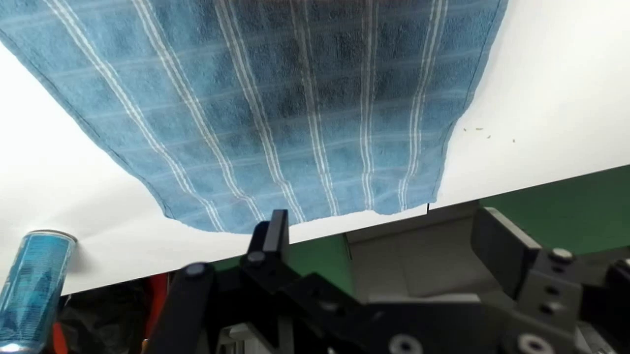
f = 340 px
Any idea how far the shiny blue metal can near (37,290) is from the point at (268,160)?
I'd say 360 millimetres.

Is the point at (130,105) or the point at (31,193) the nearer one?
The nearer one is the point at (130,105).

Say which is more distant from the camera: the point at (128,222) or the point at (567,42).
The farther one is the point at (128,222).

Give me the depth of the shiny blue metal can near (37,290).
That's 448 millimetres.

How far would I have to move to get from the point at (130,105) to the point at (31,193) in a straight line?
roughly 224 millimetres

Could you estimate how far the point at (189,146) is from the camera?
362 millimetres, roughly.

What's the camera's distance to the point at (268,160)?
Depth: 399 millimetres.

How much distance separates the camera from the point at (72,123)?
It's 334 millimetres away.

